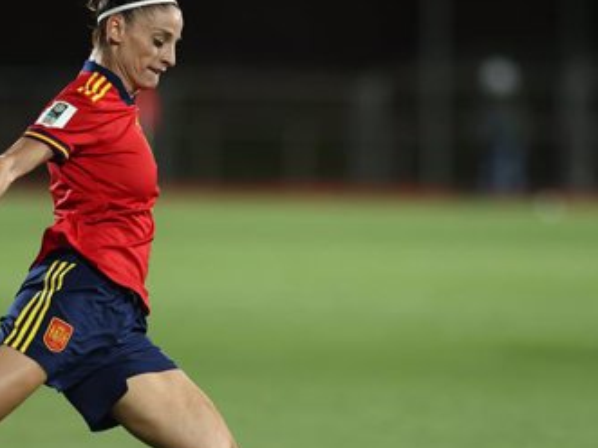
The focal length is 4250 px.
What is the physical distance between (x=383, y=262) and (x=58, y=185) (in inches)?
1409

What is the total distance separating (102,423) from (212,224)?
170ft

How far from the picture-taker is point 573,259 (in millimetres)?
50351

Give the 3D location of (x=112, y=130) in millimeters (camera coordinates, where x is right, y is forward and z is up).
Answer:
(-576, 13150, 288)

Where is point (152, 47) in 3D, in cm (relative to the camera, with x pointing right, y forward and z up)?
(-46, 1343, 56)

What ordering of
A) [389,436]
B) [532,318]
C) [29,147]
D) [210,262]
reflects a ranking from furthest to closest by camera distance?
[210,262], [532,318], [389,436], [29,147]

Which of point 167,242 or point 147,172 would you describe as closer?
point 147,172

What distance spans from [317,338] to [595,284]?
35.7ft

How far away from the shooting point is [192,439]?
1325cm

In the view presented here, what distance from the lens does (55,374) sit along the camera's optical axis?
13056mm

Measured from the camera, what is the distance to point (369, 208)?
79503mm

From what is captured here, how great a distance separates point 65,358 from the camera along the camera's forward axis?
1300 centimetres

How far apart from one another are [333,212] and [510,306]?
37.7 meters

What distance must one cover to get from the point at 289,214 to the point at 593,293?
33.2 metres

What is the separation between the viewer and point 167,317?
117ft

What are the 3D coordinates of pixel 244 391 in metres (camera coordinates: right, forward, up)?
(-0.34, 26.52, -1.04)

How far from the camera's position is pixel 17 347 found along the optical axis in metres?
13.0

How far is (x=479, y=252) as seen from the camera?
5314cm

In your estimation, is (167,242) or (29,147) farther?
(167,242)

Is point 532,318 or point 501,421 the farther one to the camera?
point 532,318

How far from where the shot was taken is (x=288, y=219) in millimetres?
69760

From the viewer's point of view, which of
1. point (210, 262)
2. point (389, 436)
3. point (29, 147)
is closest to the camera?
point (29, 147)

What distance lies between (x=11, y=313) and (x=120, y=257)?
0.39 metres
